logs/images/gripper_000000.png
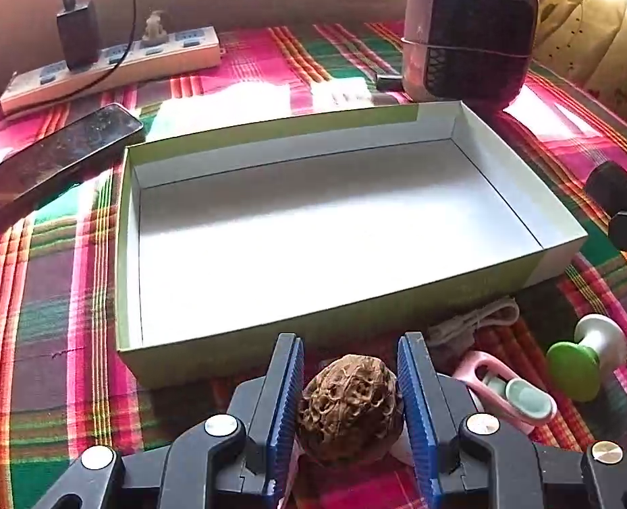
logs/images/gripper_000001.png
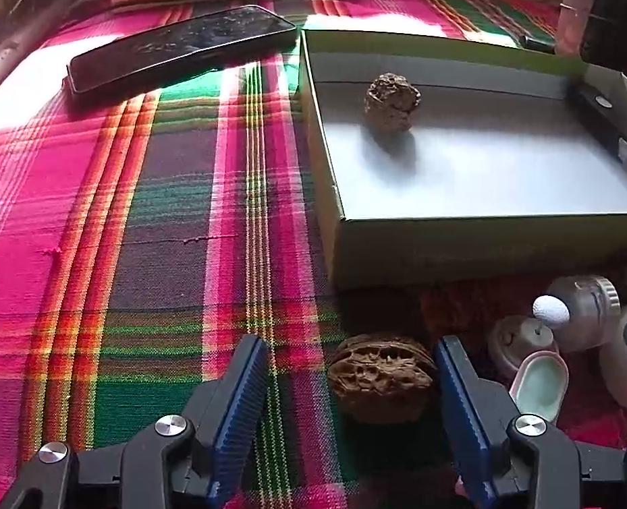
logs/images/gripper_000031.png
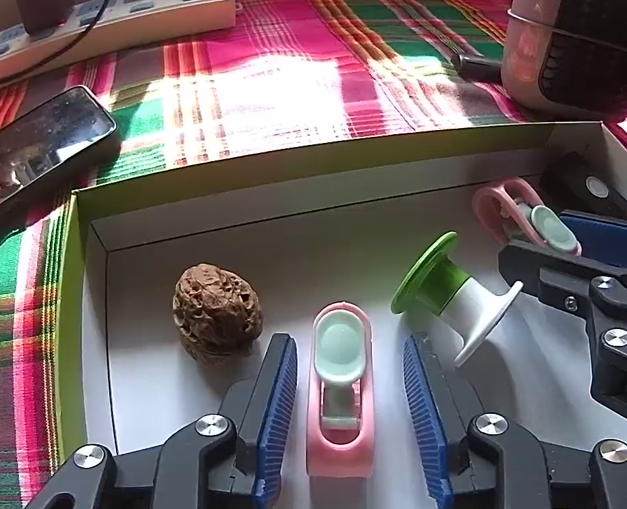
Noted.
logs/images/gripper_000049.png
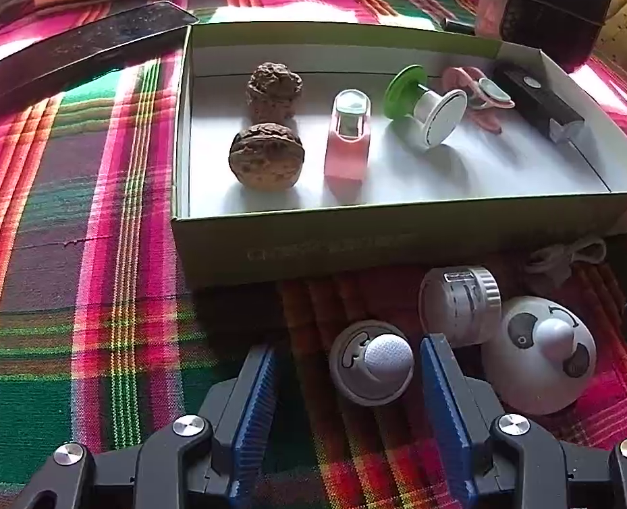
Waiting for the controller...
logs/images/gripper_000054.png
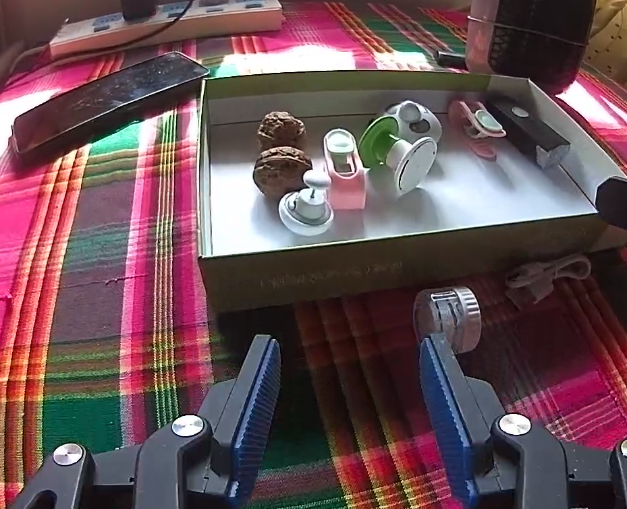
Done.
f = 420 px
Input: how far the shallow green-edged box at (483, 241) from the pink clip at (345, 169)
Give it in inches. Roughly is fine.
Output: about 3 inches
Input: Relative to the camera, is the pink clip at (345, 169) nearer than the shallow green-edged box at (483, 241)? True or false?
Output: false
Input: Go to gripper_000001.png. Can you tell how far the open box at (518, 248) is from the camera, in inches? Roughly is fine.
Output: about 5 inches
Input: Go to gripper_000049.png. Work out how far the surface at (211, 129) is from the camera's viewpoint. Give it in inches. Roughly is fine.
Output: about 8 inches
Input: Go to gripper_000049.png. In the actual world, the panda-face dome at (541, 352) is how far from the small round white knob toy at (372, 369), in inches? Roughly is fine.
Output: about 2 inches
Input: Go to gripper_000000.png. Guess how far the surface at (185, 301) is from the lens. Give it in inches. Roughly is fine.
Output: about 8 inches
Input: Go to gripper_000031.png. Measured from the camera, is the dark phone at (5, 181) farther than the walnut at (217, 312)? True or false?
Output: true
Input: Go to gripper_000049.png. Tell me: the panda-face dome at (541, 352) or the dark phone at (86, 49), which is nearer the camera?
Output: the panda-face dome
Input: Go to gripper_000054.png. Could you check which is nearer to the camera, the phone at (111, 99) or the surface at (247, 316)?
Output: the surface at (247, 316)
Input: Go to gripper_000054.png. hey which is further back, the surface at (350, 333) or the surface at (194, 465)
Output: the surface at (350, 333)
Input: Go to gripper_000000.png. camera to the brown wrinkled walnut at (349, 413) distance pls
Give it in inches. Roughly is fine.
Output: about 4 inches
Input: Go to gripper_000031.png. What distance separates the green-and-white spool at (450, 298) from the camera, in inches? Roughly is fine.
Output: about 5 inches
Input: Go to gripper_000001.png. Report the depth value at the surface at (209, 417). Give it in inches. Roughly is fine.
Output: about 3 inches
